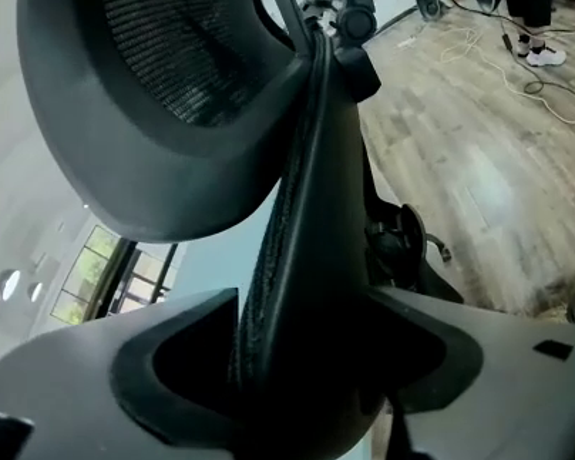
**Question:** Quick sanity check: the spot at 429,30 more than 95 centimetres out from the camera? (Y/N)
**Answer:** Y.

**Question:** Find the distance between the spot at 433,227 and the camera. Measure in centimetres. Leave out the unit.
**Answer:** 101.6

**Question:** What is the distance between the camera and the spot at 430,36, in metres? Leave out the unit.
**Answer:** 1.651

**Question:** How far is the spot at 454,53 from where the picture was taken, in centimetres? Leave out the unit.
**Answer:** 130.0

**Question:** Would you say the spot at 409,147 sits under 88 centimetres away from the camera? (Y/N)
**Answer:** N.

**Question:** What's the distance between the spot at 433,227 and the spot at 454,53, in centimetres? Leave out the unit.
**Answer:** 191.2

